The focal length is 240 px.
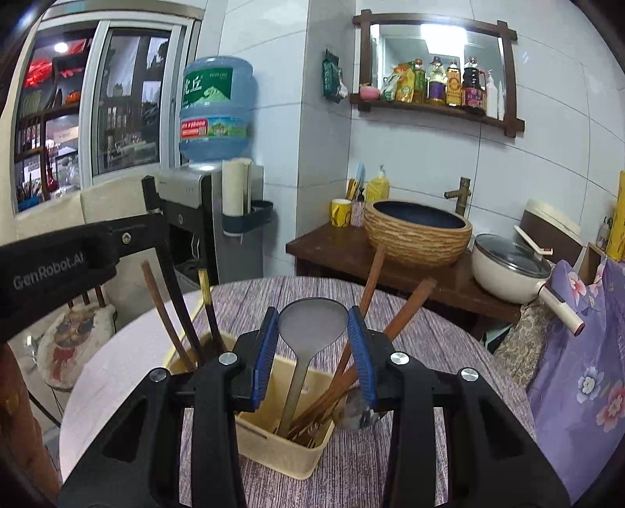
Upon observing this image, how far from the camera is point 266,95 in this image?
0.73m

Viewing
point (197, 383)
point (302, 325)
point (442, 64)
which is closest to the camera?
point (197, 383)

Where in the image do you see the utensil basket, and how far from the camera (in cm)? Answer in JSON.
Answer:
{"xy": [273, 449], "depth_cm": 14.5}

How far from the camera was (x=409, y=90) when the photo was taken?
73.9 centimetres

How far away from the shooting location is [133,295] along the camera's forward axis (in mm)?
786

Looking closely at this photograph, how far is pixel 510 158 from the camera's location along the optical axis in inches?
26.67

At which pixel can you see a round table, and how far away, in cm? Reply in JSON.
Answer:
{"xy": [437, 336], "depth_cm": 42.1}

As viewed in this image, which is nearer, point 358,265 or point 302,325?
point 302,325

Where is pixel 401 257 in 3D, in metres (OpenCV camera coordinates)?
(0.258, 0.015, 0.674)

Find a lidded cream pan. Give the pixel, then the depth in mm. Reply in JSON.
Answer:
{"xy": [508, 269], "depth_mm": 465}

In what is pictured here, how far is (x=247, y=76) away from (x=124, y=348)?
867mm

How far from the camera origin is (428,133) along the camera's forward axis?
83.9 centimetres

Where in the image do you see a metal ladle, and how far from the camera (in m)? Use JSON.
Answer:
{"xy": [312, 324], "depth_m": 0.118}

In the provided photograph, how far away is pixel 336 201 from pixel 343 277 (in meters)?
0.38

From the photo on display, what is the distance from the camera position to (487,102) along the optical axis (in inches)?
23.22

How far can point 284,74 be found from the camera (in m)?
0.67

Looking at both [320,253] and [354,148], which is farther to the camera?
[354,148]

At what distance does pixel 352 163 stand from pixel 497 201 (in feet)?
2.25

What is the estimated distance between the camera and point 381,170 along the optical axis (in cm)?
96.9

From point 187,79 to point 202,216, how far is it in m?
0.49

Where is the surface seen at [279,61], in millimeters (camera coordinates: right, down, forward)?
(-121, -680, 654)

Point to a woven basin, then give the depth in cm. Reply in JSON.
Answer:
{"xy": [418, 231], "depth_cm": 60.6}
